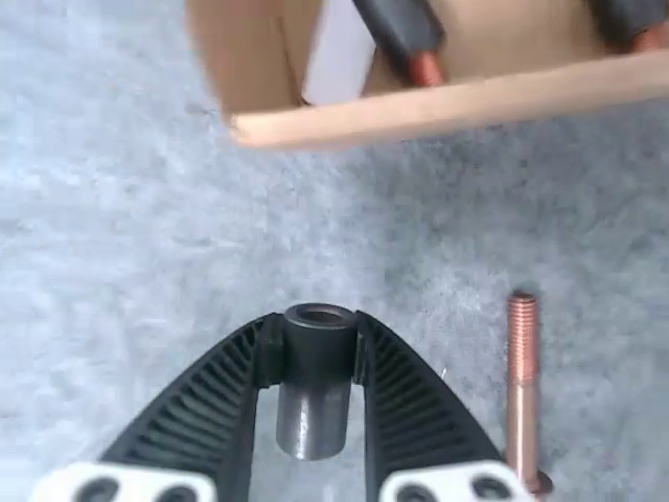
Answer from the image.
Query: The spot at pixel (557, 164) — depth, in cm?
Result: 14.9 cm
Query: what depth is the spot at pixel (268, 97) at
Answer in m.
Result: 0.123 m
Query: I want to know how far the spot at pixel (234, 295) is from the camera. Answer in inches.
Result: 6.7 in
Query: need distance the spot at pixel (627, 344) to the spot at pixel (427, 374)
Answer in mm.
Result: 96 mm
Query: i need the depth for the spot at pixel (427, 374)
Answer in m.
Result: 0.102 m
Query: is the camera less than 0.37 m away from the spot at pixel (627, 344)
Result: Yes
